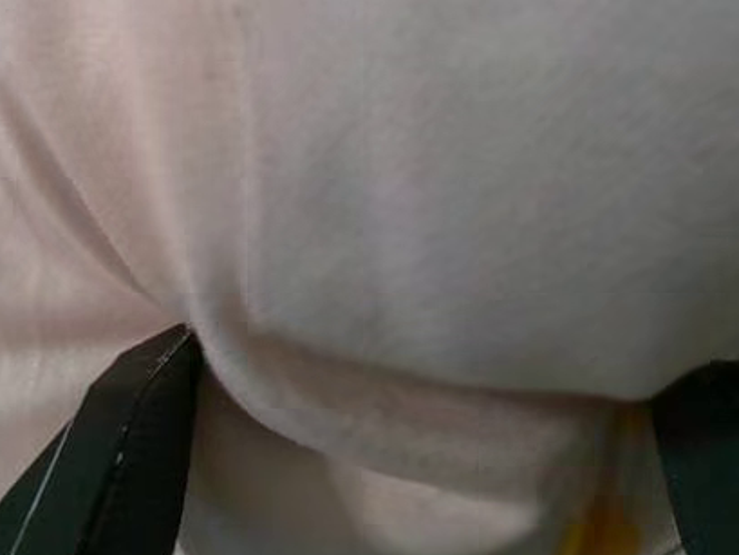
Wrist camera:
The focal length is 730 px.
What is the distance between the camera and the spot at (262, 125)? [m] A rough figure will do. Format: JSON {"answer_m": 0.06}
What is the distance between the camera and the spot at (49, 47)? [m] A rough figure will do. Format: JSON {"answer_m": 0.08}
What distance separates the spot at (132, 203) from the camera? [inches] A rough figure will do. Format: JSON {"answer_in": 3}
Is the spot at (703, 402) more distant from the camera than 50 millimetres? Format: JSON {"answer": true}
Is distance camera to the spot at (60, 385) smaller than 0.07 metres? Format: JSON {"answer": false}
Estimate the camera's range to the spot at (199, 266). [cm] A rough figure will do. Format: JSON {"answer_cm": 8}
